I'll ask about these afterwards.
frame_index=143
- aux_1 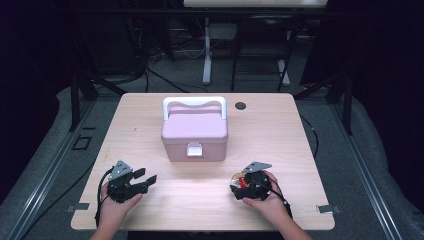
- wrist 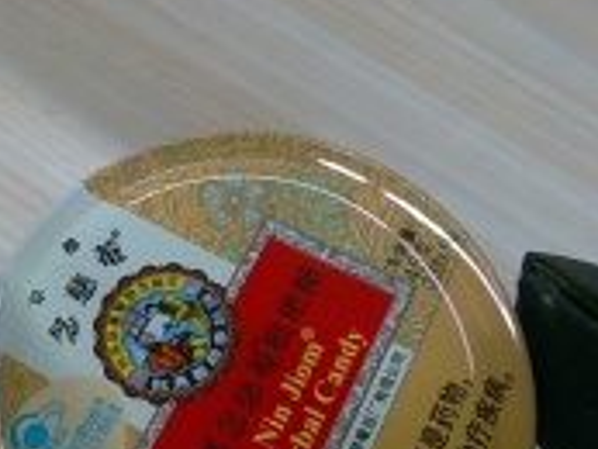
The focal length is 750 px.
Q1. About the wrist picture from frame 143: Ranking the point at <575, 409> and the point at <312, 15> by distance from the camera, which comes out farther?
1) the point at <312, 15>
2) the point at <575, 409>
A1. 1)

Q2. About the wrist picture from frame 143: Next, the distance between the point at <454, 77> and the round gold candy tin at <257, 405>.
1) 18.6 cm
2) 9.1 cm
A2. 2)

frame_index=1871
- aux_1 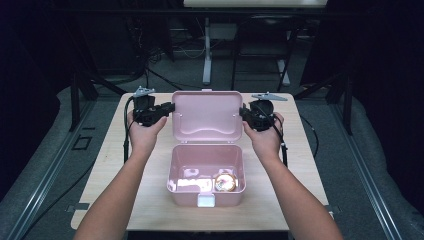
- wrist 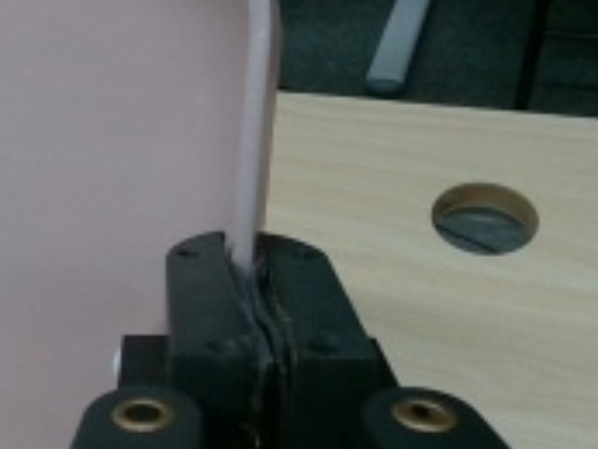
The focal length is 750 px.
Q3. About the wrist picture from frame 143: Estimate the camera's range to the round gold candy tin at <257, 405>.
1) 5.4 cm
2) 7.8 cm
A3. 2)

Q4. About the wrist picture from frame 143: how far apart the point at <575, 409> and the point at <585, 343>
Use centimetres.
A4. 0.7 cm

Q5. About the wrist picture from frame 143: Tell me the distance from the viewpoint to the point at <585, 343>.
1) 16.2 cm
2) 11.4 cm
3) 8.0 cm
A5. 3)

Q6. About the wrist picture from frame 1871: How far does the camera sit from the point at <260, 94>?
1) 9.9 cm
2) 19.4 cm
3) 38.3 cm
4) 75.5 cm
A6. 1)

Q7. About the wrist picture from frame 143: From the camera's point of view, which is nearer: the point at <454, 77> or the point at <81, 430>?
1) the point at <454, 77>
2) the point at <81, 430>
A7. 2)

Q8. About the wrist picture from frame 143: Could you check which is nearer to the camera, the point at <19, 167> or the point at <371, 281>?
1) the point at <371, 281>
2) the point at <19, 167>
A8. 1)

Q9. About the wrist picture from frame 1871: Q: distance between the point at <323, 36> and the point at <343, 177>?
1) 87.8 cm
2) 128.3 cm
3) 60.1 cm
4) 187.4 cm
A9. 2)

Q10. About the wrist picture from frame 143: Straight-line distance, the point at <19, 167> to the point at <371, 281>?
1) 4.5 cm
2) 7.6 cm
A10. 2)

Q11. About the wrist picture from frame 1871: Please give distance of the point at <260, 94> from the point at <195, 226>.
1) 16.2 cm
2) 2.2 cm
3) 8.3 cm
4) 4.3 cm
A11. 4)

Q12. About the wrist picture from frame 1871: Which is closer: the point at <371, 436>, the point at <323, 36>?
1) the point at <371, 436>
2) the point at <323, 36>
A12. 1)

